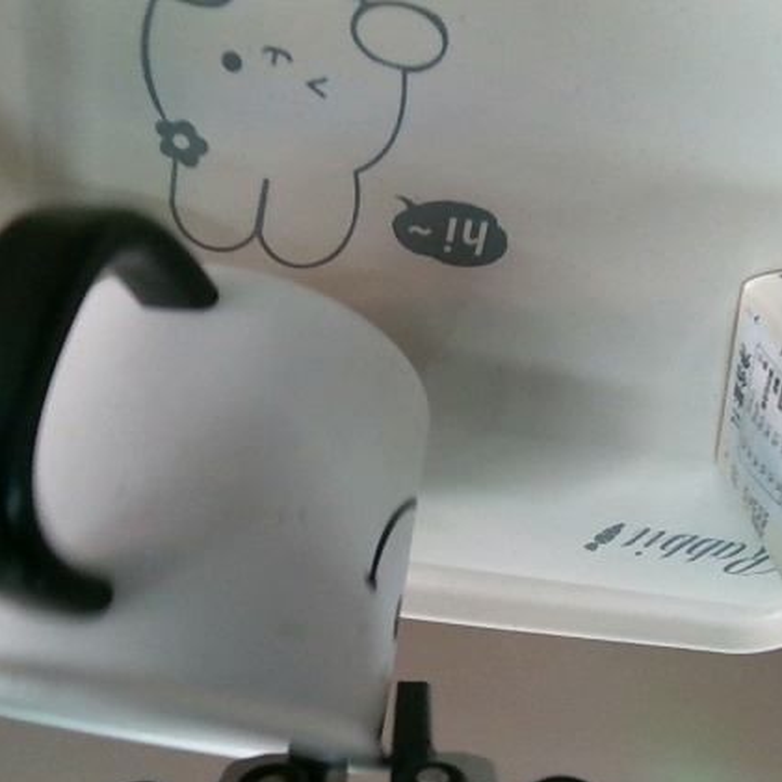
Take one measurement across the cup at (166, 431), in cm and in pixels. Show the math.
Physical size ≈ 7.5 cm
Edges: (122, 738), (191, 258)
Size in the image = √((191 - 122)² + (738 - 258)²) = 485 px
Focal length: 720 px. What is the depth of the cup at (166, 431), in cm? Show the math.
Distance = focal length × physical size / size in the image = 720 × 7.5 / 485 = 11.1 cm
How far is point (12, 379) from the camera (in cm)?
7.2
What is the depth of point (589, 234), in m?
0.173
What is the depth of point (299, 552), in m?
0.119
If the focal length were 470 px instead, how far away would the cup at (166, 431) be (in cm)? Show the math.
Distance = focal length × physical size / size in the image = 470 × 7.5 / 485 = 7.3 cm
